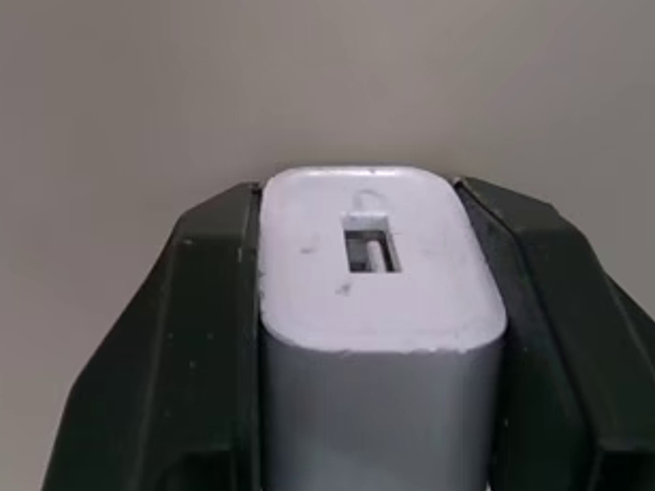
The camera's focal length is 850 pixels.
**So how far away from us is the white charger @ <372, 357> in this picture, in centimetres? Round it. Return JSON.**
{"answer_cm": 7}

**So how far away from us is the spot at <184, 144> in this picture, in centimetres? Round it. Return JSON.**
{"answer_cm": 11}

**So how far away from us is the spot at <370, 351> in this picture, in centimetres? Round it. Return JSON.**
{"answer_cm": 7}

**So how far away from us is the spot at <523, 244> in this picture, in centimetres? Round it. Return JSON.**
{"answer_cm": 8}

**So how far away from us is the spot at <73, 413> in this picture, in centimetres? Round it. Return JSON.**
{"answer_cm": 7}

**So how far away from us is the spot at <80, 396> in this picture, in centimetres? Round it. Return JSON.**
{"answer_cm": 7}

